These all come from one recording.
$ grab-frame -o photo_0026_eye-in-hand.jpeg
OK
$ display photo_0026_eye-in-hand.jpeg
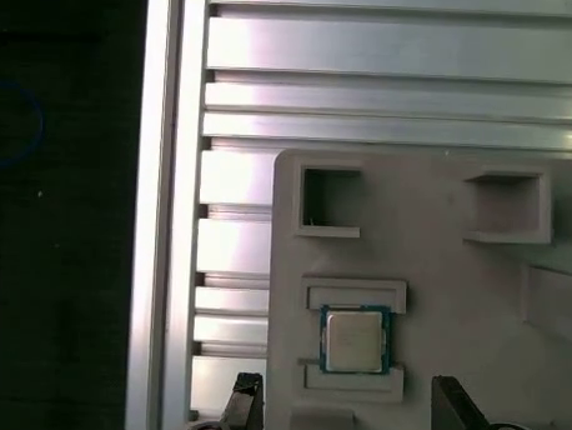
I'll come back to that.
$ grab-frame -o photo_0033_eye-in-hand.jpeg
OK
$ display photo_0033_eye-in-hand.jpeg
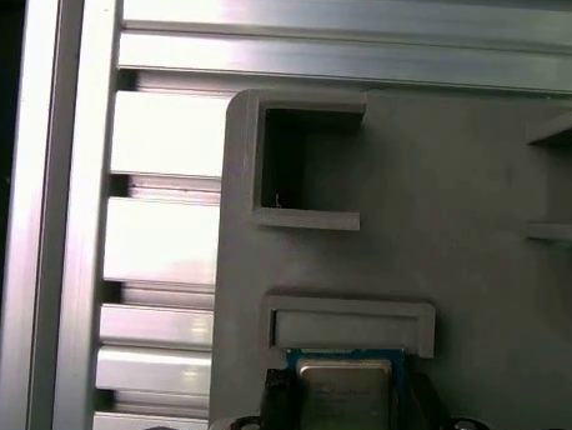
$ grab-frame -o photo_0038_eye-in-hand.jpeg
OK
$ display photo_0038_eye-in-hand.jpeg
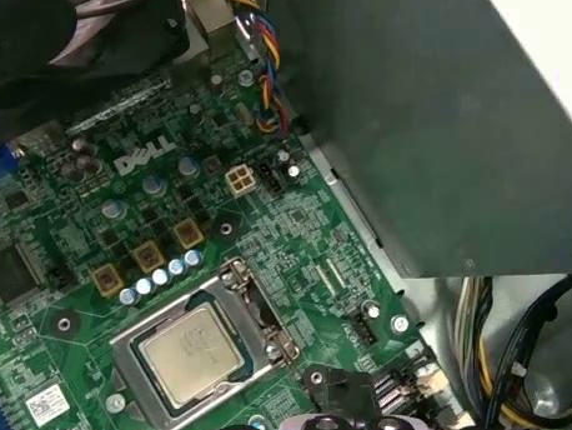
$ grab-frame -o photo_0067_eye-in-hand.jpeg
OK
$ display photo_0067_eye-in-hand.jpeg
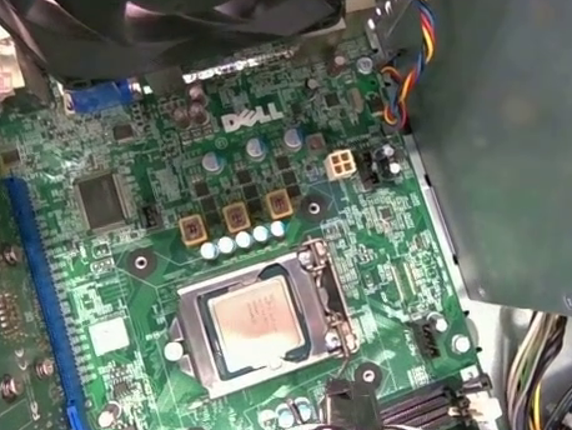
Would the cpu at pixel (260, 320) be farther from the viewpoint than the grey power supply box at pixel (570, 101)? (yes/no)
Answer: Yes.
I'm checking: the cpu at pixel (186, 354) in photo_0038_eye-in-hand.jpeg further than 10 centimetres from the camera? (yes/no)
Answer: Yes.
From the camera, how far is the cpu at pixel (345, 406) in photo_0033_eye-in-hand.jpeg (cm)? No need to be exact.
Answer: Roughly 15 centimetres.
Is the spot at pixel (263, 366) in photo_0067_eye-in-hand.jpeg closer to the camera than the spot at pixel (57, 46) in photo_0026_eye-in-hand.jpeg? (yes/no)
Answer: Yes.
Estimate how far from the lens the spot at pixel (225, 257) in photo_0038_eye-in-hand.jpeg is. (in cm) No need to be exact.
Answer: Roughly 22 centimetres.
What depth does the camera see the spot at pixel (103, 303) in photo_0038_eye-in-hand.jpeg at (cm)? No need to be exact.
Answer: Roughly 21 centimetres.
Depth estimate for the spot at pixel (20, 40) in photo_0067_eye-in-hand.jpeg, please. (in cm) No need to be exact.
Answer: Roughly 12 centimetres.
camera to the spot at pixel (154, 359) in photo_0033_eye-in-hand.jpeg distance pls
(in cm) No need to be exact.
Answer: Roughly 19 centimetres.
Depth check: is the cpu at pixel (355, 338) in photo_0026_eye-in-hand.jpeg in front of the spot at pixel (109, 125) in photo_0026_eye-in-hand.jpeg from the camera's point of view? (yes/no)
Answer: Yes.
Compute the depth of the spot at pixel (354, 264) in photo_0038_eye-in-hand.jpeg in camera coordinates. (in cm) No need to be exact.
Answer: Roughly 22 centimetres.
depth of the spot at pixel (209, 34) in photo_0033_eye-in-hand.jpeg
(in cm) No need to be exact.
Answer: Roughly 19 centimetres.
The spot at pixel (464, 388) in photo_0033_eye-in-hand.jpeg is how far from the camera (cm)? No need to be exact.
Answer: Roughly 17 centimetres.
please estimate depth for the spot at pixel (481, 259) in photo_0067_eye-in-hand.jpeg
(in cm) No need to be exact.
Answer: Roughly 20 centimetres.
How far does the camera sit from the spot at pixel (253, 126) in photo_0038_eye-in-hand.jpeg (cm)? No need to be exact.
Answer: Roughly 23 centimetres.
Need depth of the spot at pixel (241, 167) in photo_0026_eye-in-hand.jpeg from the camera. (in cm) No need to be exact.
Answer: Roughly 29 centimetres.
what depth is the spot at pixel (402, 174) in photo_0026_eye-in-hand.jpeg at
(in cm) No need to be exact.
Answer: Roughly 28 centimetres.
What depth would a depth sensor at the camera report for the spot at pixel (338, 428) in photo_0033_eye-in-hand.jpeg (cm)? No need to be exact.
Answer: Roughly 15 centimetres.
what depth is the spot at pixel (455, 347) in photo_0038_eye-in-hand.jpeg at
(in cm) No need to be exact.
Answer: Roughly 22 centimetres.
